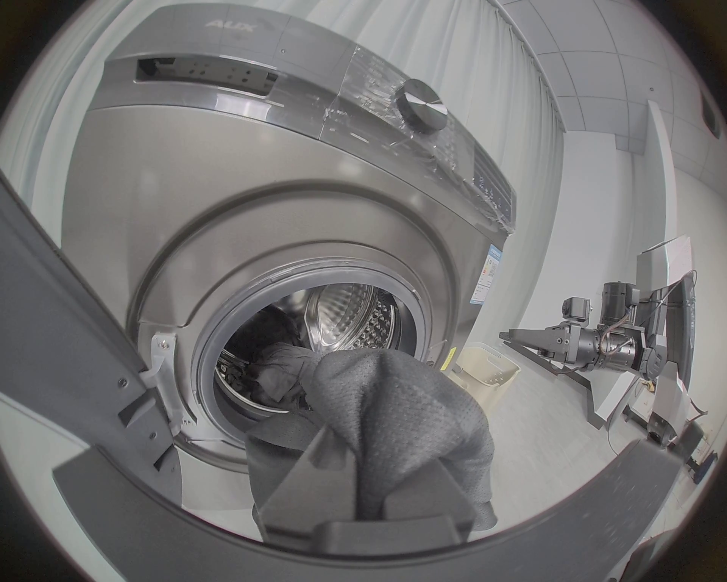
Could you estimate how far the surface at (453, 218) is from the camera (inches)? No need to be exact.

9

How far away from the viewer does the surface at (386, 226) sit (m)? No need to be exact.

0.19

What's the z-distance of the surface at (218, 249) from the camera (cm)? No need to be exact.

13

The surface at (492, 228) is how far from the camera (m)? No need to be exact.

0.28

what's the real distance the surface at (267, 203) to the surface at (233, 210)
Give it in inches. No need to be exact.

1

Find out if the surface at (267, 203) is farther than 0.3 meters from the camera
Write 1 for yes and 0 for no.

0

